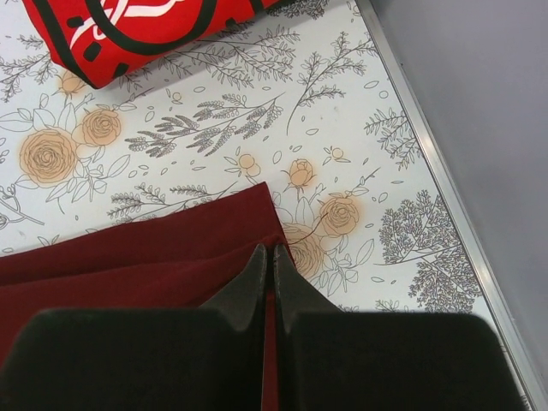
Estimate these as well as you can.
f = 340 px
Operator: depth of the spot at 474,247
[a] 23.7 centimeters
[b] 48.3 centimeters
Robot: [a] 23.7 centimeters
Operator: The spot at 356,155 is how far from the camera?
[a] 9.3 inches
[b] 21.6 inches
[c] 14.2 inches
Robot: [a] 9.3 inches
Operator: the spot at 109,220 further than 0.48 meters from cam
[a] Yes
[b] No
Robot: [b] No
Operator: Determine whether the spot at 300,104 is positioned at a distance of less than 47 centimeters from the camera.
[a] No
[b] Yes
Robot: [b] Yes
